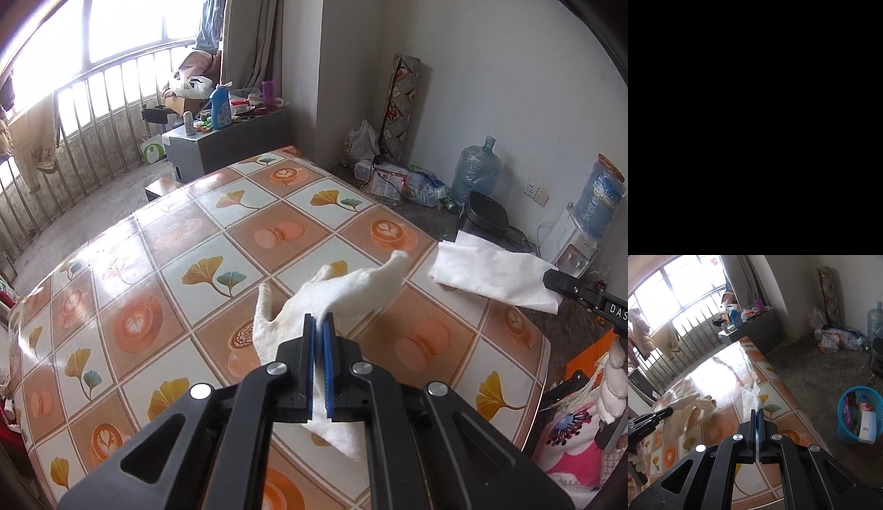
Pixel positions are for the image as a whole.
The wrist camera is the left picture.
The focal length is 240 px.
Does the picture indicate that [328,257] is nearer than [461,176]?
Yes

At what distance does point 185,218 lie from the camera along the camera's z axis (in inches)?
11.88

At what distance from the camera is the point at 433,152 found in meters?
1.309

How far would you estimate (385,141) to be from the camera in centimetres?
134.1

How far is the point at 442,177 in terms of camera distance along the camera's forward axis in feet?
4.508

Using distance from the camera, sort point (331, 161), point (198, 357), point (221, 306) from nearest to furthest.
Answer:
point (198, 357) < point (221, 306) < point (331, 161)

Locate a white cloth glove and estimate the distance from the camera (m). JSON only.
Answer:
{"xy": [353, 290], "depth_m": 0.125}

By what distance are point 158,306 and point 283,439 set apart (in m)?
0.175

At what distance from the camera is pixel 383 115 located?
1266 millimetres

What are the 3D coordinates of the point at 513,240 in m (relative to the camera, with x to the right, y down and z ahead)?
(1.196, -0.144, 1.076)

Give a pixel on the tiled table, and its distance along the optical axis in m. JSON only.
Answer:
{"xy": [196, 282], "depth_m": 0.231}

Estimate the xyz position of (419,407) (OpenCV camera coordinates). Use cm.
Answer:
(3.5, 4.7, 6.4)

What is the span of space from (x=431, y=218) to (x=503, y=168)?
63.7cm

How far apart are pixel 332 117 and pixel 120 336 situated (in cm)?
135.8

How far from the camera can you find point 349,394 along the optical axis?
0.071 metres

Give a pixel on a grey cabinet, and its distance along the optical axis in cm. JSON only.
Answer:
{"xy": [220, 141], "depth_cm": 82.9}

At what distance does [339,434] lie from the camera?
3.88 inches

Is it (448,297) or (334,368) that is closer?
(334,368)

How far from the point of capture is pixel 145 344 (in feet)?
0.583

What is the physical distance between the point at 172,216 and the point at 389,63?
159.2 cm
